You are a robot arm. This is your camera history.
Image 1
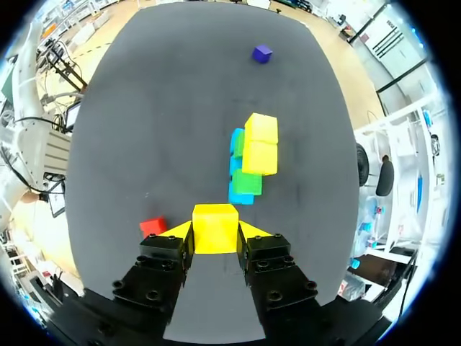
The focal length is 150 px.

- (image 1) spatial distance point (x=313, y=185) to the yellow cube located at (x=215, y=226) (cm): 23
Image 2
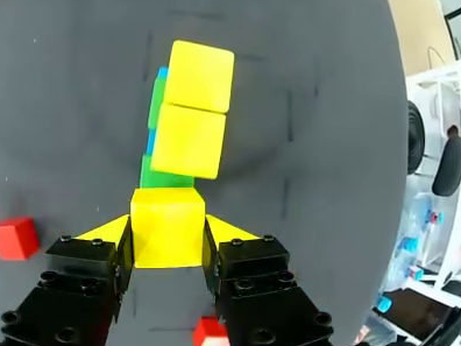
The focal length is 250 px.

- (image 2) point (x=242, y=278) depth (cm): 7
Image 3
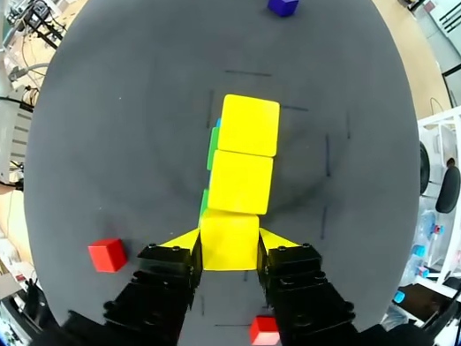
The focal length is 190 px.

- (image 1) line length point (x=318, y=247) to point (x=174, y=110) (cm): 37
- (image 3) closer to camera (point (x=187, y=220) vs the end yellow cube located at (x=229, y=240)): end yellow cube located at (x=229, y=240)
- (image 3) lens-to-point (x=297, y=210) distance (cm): 18
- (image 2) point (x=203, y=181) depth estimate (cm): 20
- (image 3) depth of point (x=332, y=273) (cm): 18
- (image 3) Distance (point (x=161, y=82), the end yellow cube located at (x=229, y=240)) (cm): 18
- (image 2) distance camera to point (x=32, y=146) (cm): 16
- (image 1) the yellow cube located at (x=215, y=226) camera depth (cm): 9
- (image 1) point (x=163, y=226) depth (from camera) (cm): 20
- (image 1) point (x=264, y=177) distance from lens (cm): 23
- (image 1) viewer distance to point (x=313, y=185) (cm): 24
